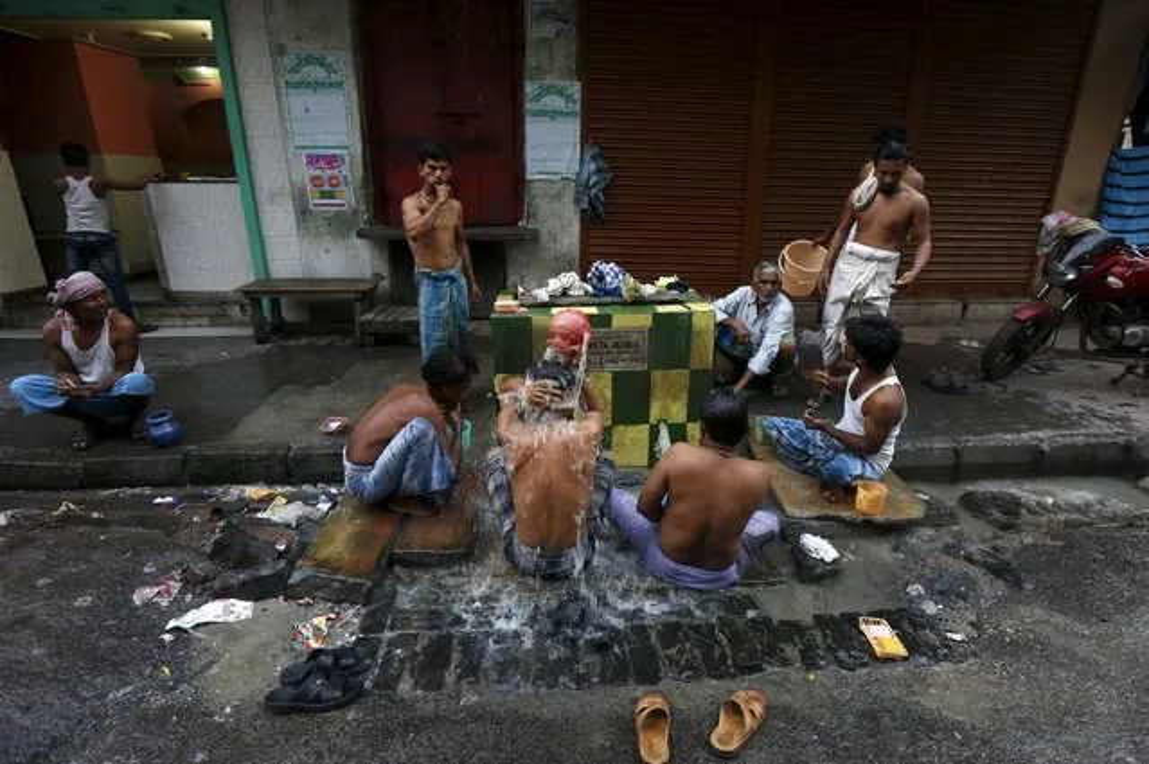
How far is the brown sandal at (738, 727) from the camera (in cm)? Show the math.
Edge pixels: (751, 688), (727, 757)
Real size: about 30.7 cm
Apparent size = sqrt((751 - 727)^2 + (757 - 688)^2) = 73 px
Focal length: about 640 px
Depth = focal length * real size / apparent size = 640 * 30.7 / 73 = 269.2 cm
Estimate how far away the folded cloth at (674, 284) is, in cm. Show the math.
Edge pixels: (653, 282), (689, 287)
Real size: about 28.4 cm
Apparent size = sqrt((689 - 653)^2 + (287 - 282)^2) = 36 px
Depth = focal length * real size / apparent size = 640 * 28.4 / 36 = 504.9 cm
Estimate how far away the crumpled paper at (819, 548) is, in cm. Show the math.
Edge pixels: (798, 539), (839, 558)
Real size: about 26.9 cm
Apparent size = sqrt((839 - 798)^2 + (558 - 539)^2) = 45 px
Depth = focal length * real size / apparent size = 640 * 26.9 / 45 = 382.6 cm
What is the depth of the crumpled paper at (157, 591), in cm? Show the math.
Edge pixels: (131, 598), (182, 583)
Real size: about 29.3 cm
Apparent size = sqrt((182 - 131)^2 + (598 - 583)^2) = 53 px
Depth = focal length * real size / apparent size = 640 * 29.3 / 53 = 353.8 cm
